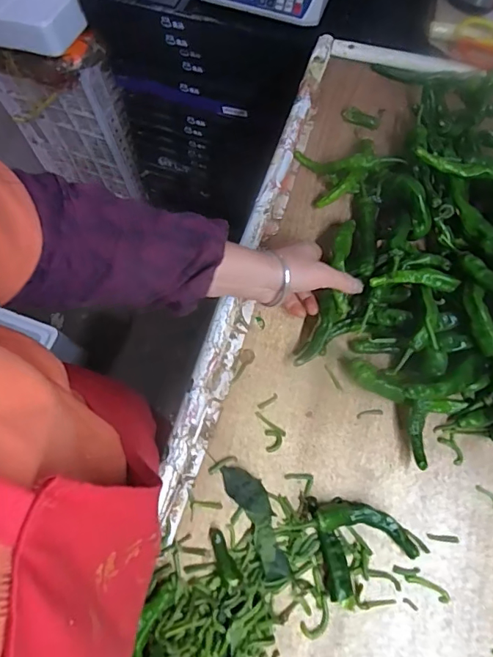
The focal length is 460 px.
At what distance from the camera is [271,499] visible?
1.653 ft

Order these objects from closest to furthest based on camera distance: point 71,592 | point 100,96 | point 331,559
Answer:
point 71,592 → point 331,559 → point 100,96

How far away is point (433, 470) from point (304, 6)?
713 mm

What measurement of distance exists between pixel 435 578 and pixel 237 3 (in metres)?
0.85

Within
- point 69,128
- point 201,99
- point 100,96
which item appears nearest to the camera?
point 201,99

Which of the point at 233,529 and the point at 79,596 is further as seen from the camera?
the point at 233,529

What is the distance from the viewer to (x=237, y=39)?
763 mm

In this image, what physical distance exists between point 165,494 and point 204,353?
0.460ft

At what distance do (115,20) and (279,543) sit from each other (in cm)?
89.5

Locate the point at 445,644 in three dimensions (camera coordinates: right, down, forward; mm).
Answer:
(175, 270, 477)

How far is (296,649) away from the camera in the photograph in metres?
0.47

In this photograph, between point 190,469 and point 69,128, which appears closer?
point 190,469

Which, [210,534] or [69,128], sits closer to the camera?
[210,534]

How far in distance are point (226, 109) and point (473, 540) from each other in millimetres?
853

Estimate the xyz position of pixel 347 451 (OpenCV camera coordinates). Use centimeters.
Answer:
(10.4, 12.0, 51.5)

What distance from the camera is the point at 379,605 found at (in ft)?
1.59

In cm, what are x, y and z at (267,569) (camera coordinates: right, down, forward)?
(1.8, 21.3, 47.7)

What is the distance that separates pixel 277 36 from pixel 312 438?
2.214 ft

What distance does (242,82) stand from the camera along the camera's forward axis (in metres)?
0.86

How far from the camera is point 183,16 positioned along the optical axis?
73.4 centimetres

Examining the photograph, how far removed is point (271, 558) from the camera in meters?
0.48

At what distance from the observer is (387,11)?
2.471 ft

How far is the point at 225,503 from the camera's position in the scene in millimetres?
505
